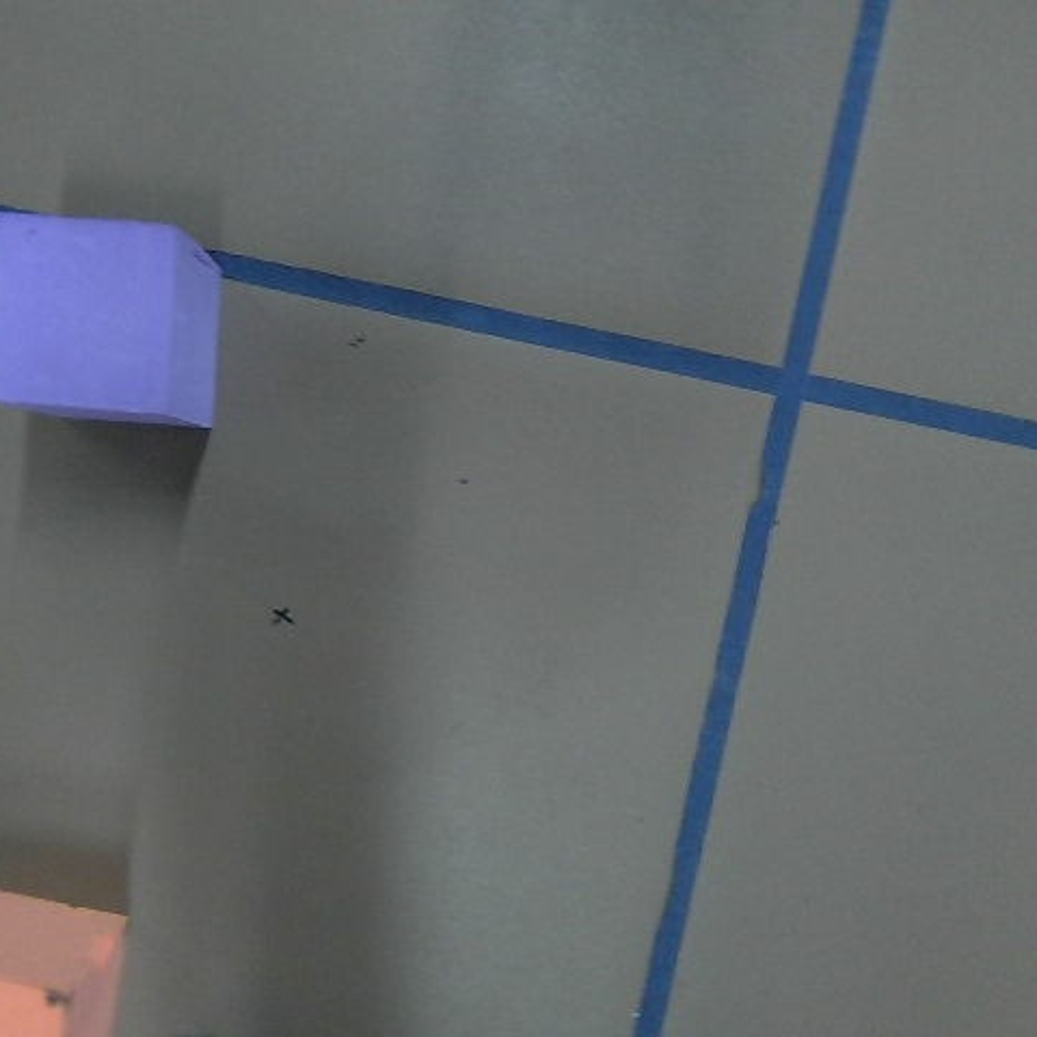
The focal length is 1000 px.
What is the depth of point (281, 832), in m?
0.380
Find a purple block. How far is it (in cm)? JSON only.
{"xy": [100, 329], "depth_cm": 31.1}
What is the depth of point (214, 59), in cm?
37.4
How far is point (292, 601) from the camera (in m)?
0.378
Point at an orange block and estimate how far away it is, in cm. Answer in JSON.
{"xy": [9, 962], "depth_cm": 33.4}
